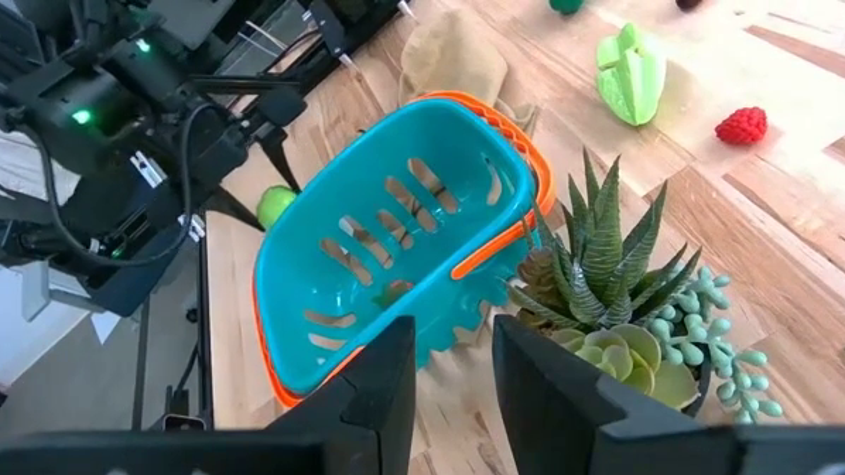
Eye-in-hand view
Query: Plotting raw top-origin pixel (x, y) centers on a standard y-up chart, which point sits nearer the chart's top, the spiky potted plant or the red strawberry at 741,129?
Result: The spiky potted plant
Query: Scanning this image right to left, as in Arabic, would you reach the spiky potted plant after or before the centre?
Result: Before
